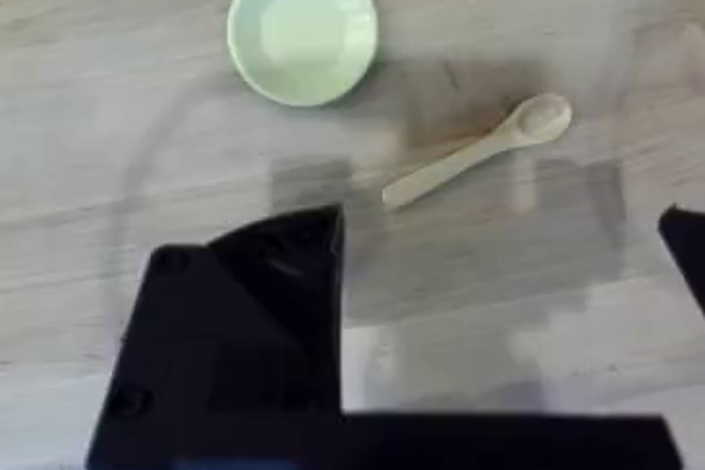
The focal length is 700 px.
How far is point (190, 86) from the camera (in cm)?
38.6
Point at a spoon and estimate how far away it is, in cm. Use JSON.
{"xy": [478, 151], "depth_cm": 37.9}
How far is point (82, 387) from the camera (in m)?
0.40
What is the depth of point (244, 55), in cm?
37.5
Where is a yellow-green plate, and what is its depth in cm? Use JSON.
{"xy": [304, 31], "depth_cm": 38.0}
